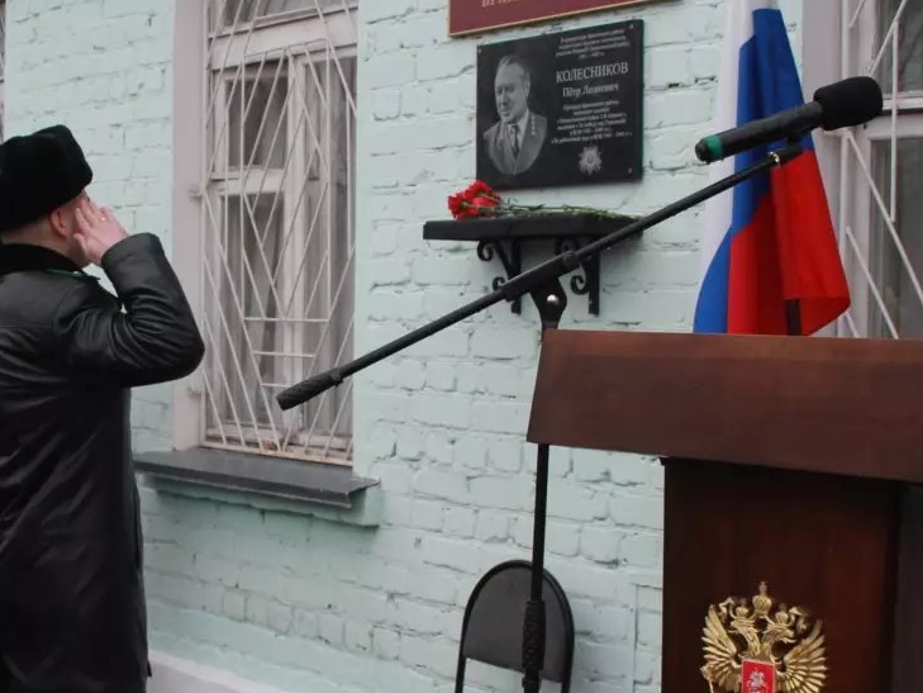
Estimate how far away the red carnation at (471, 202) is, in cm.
384.4
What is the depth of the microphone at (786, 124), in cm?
227.9
